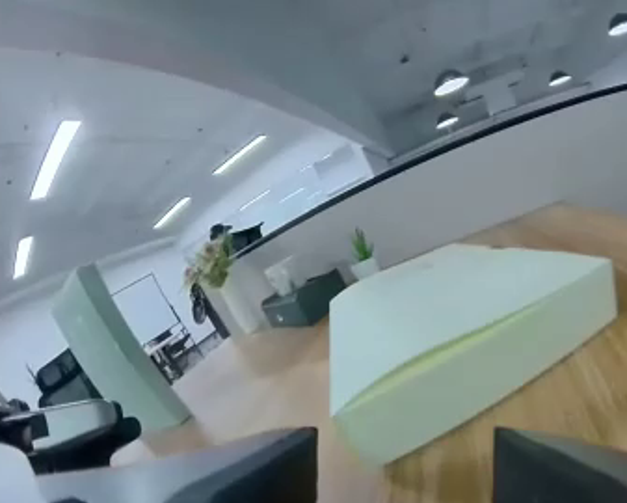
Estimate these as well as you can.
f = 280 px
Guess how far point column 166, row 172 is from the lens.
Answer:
5275 mm
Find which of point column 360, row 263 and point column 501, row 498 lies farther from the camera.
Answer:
Point column 360, row 263
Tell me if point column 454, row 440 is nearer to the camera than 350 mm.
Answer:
Yep
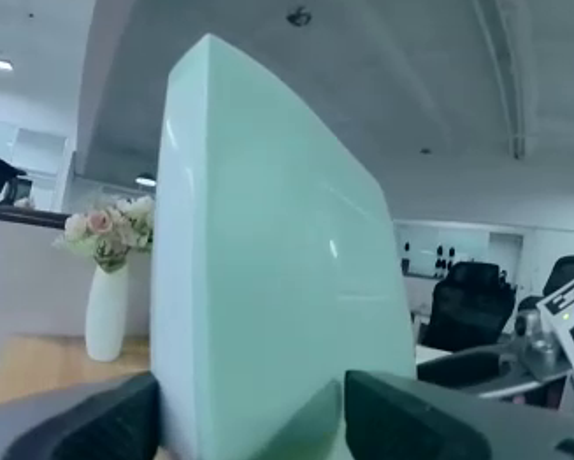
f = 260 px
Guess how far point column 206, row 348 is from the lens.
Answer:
63 mm
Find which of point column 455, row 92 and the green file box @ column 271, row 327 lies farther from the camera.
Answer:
Point column 455, row 92
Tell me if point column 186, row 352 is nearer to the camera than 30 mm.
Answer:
Nope
